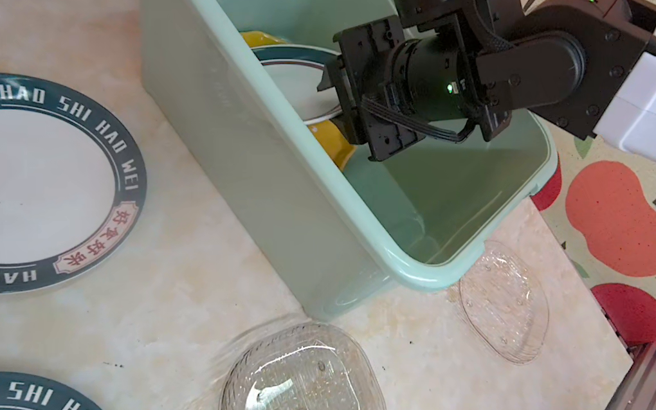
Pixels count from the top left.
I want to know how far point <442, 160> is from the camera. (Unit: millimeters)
That's 509 millimeters.

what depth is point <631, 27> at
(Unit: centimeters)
That's 20.0 centimeters.

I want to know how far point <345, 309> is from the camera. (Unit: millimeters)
394 millimeters, roughly.

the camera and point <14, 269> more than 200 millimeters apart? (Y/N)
Y

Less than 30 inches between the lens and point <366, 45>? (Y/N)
Y

